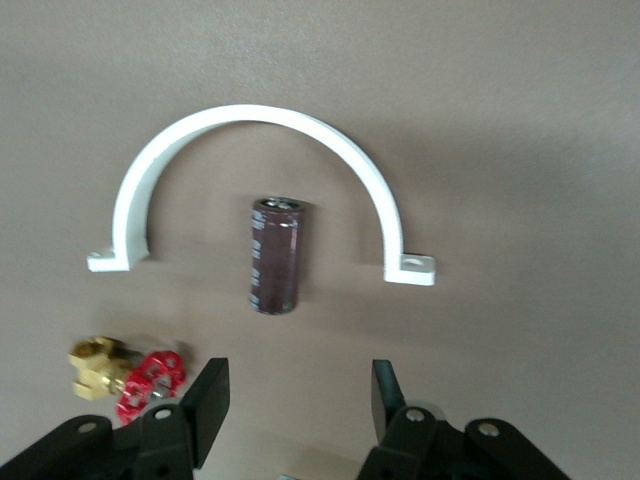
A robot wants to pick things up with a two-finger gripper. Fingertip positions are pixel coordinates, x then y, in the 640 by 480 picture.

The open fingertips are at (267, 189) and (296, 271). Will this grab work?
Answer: No

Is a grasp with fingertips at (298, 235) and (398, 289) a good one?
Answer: No

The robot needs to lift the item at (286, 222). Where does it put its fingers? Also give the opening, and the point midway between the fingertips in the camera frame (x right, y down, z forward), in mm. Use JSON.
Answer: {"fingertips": [[242, 249], [320, 256]], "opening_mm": 47, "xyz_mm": [-25, 5, 229]}

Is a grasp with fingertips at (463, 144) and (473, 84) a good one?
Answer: No

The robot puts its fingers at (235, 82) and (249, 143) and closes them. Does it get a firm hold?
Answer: Yes

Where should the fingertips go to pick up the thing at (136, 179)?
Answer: [[256, 83], [259, 141]]

